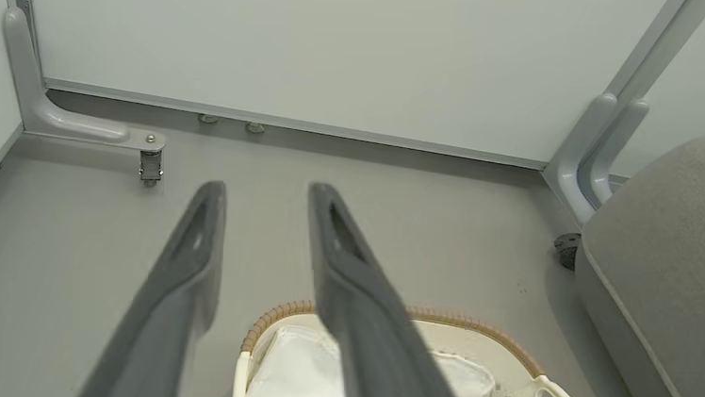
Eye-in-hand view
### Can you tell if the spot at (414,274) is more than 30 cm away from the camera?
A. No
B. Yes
B. Yes

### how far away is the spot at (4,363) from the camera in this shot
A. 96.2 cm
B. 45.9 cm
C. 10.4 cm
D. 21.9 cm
B. 45.9 cm

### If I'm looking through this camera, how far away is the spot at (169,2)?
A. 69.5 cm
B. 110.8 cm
A. 69.5 cm

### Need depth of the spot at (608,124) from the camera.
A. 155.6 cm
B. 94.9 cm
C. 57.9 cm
B. 94.9 cm

